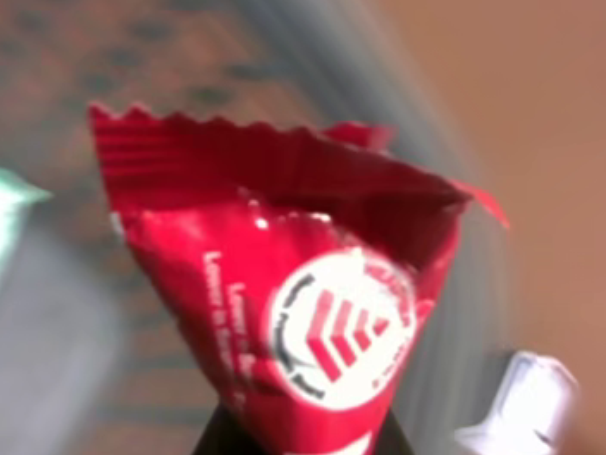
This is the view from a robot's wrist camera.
Estimate how far the spot at x=505, y=431 lies from the spot at x=88, y=283 in the physical scene. (in metres) Tell me briefly. -> 0.510 m or so.
Could you check which is nearer to the camera, the spot at x=92, y=438 or the spot at x=500, y=95? Tell me briefly. -> the spot at x=92, y=438
The spot at x=315, y=283 and the spot at x=107, y=407: how much farther off is the second one? (in metres) Tell me briefly. -> The spot at x=107, y=407 is farther by 0.270 m.
Distance, the spot at x=107, y=407 to the spot at x=500, y=95? (in metres) Tell me briefly. -> Best guess: 0.403 m.
I wonder if the spot at x=489, y=133 is further away from the camera than the spot at x=88, y=283. -> yes
What's the depth to the spot at x=505, y=431? (in metres) Tell me briefly. -> It's about 0.644 m away.
